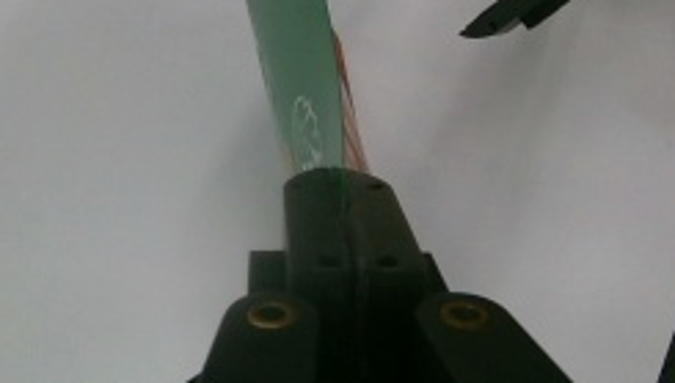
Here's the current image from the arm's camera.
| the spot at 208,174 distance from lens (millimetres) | 295 |
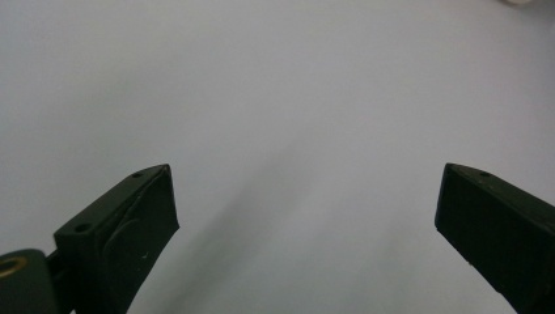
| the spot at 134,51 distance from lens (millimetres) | 181 |
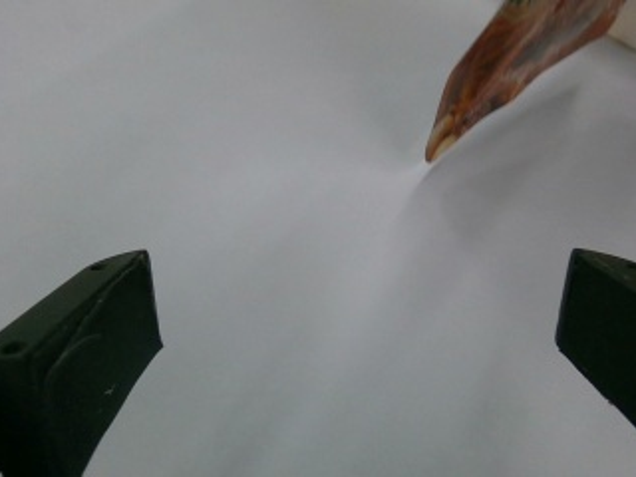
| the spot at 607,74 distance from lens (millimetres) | 299 |
